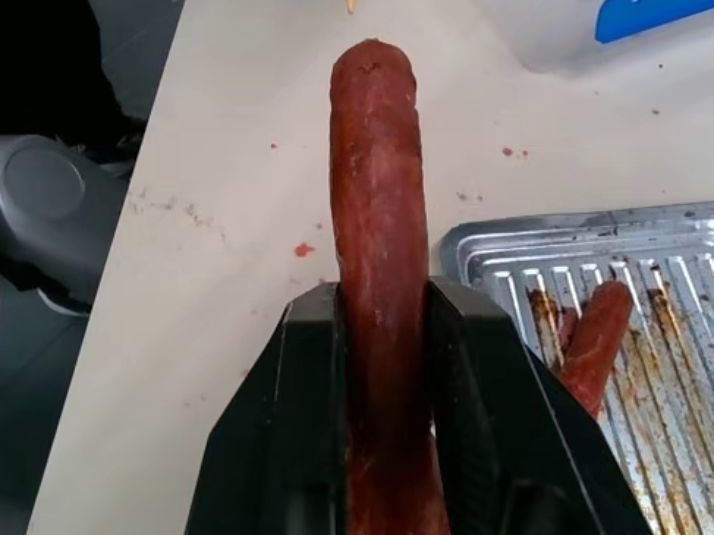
What is the Euclidean distance between the surface at 182,405 and the surface at 392,331? Report lengths in cm. Reply in plain English.

The segment joining the surface at 182,405 and the surface at 392,331 has a length of 15.3 cm.

What distance is the surface at 53,159 from the camera at? Report lengths in cm. Reply in plain English.

Relative to the camera, the surface at 53,159 sits at a depth of 41.1 cm.

distance from camera to the surface at 487,178? Report lengths in cm. Reply in plain English.

Relative to the camera, the surface at 487,178 sits at a depth of 27.6 cm.

Quick one: depth of the surface at 182,405? Report lengths in cm. Reply in plain English.

Measured from the camera, the surface at 182,405 is 21.6 cm away.

Calculate the distance from the surface at 557,311 to the surface at 19,181. Report lengths in cm. Reply in plain English.

In the real scene, the surface at 557,311 and the surface at 19,181 are separated by 35.5 cm, point to point.

need distance the surface at 487,178 to the surface at 53,159
Report lengths in cm. Reply in plain English.

The 3D distance between the surface at 487,178 and the surface at 53,159 comes to 31.2 cm.

